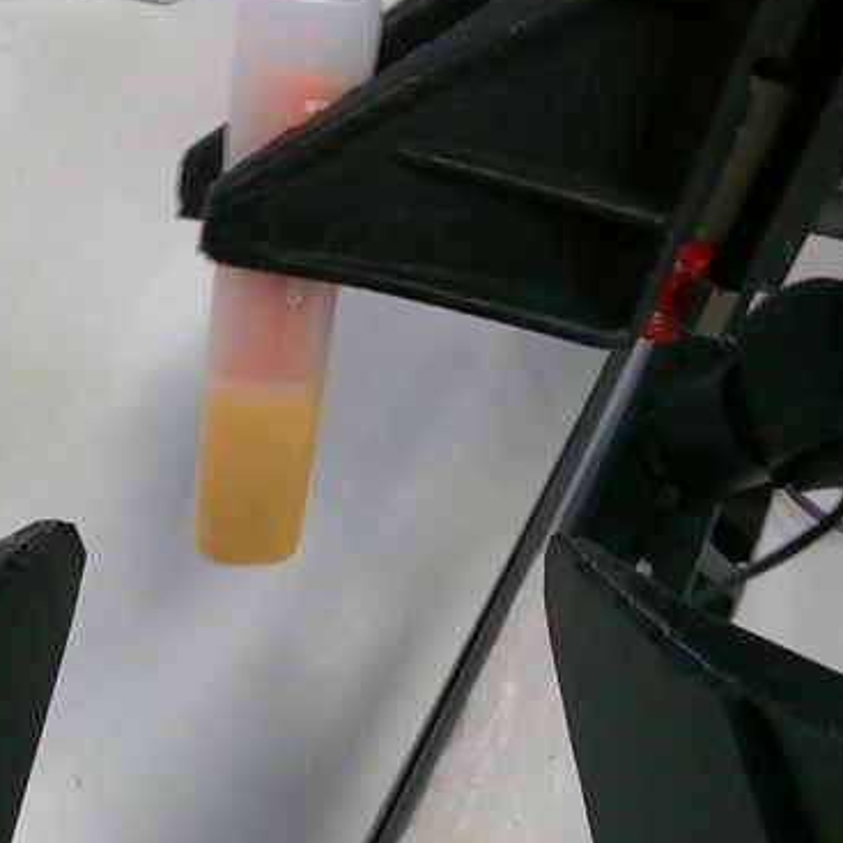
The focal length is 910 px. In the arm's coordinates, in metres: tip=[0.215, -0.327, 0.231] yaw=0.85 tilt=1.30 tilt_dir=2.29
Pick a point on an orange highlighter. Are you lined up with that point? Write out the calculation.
Orange highlighter: at (308, 12)
Where the gripper would land if it went straight down: (75, 698)
Error right in the picture: about -0.016 m, ignoring height (the point only appears right of the landing spot because of the viewpoint)
Error up in the picture: about 0.079 m
Picture right, in the arm's axes = (cos(yaw), sin(yaw)) = (cos(0.85), sin(0.85)) = (0.660, 0.751)
Picture up, in the arm's axes = (-sin(yaw), cos(yaw)) = (-0.751, 0.660)
Move = error right * picture right + error up * picture up = -0.016 * (0.660, 0.751) + 0.079 * (-0.751, 0.660) = (-0.070, 0.040) m
Goal = tip + move = (0.215, -0.327) + (-0.070, 0.040) = (0.145, -0.287) m
Length of the move = sqrt((-0.070)^2 + 0.040^2) = 0.081 m
Lined up (within 0.02 m)? 0.081 >= 0.02, so no
